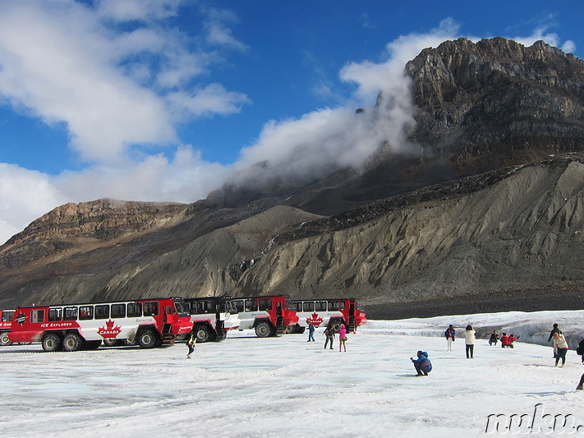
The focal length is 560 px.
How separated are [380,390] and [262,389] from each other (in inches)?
121

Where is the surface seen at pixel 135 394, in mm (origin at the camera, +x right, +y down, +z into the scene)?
(-3851, 4319, 13832)

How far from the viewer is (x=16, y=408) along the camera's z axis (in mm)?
12029

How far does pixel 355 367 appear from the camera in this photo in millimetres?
18594

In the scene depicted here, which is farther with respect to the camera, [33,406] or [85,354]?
[85,354]

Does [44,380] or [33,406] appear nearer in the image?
[33,406]

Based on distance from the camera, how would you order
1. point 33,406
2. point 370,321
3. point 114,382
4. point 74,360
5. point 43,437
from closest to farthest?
1. point 43,437
2. point 33,406
3. point 114,382
4. point 74,360
5. point 370,321

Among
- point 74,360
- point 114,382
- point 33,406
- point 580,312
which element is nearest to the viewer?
point 33,406

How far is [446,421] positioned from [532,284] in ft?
175

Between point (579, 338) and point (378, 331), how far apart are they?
624 inches

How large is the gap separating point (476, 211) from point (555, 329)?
6086cm

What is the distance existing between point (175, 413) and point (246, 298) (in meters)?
24.0

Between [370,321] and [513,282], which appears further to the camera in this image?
[513,282]

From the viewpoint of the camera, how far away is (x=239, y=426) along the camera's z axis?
9.85 metres

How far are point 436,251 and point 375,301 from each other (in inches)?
492

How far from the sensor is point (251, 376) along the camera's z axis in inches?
666

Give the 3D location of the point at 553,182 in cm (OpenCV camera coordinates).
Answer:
(3516, -497, 7442)

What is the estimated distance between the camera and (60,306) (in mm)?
28401

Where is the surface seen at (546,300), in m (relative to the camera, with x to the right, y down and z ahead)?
(22.30, 7.13, 48.44)

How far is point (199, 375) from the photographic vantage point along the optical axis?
689 inches

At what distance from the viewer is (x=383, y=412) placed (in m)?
10.8

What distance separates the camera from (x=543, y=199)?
71109mm

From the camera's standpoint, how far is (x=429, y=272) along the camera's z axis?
2728 inches
